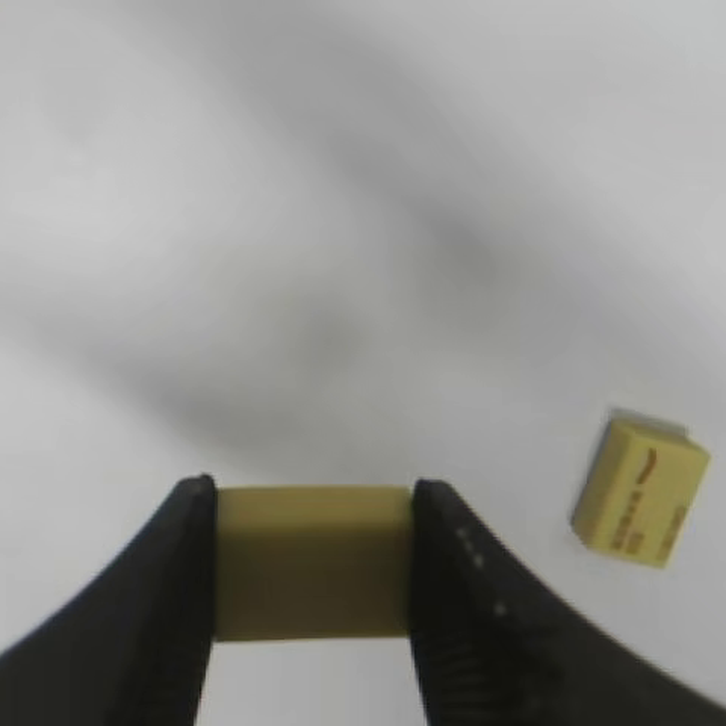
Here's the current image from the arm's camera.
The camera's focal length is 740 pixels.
Operator: Which is more close to camera, the yellow eraser at [312, 564] or the loose eraser at [637, 487]?
A) the yellow eraser B) the loose eraser
Robot: A)
Operator: Tell me how wide the yellow eraser at [312, 564] is.
A) 28 millimetres B) 14 millimetres
Robot: A)
